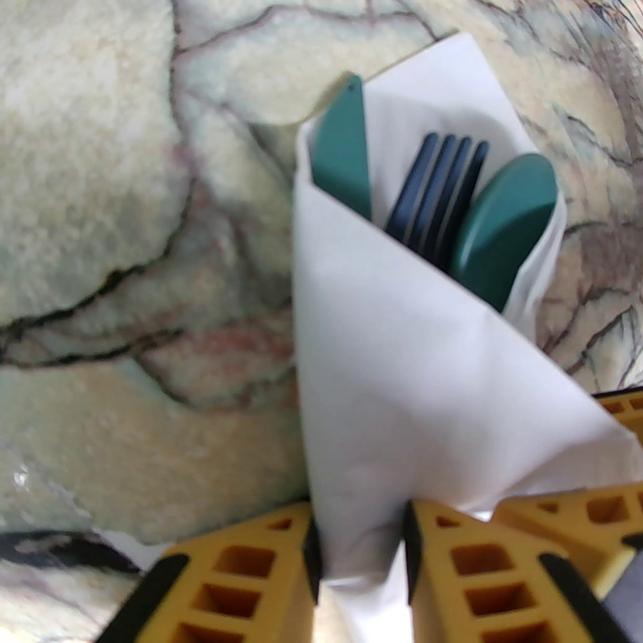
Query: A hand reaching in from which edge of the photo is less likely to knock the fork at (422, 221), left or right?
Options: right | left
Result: left
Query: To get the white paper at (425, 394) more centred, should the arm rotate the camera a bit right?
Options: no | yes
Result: yes
